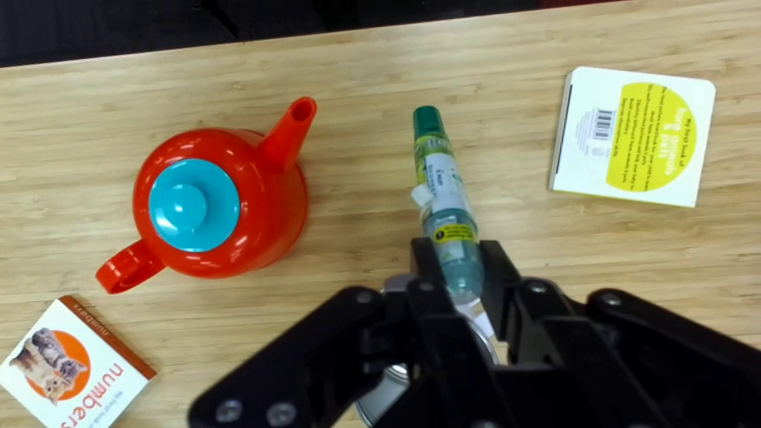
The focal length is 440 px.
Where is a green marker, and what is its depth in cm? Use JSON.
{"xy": [443, 181], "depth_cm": 18.5}
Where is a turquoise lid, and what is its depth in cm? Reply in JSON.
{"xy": [206, 205], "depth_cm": 25.6}
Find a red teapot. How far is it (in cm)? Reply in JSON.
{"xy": [261, 207], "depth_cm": 27.6}
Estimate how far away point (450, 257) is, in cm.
15.6
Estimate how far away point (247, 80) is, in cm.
34.6
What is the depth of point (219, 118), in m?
0.350
